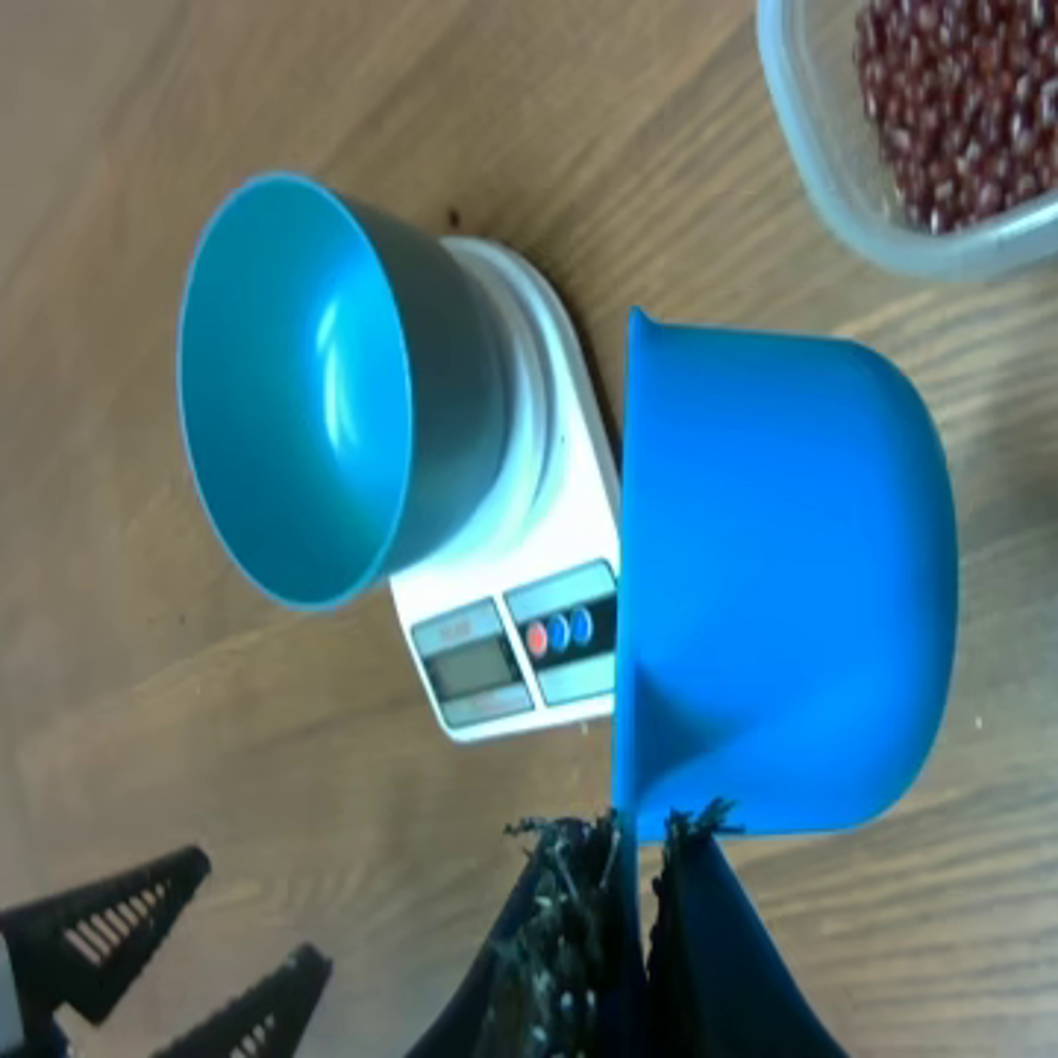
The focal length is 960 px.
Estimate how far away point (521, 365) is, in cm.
37.6
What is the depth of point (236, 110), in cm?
55.4
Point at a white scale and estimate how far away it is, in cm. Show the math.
Pixel: (509, 598)
Edge pixels: (498, 734), (520, 259)
Span in pixels = √((520 − 498)² + (734 − 259)²) = 476 px
True span ≈ 21.5 cm
Distance from the camera = focal length × true span / span in pixels = 960 × 21.5 / 476 = 43.4 cm
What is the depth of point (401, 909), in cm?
54.0
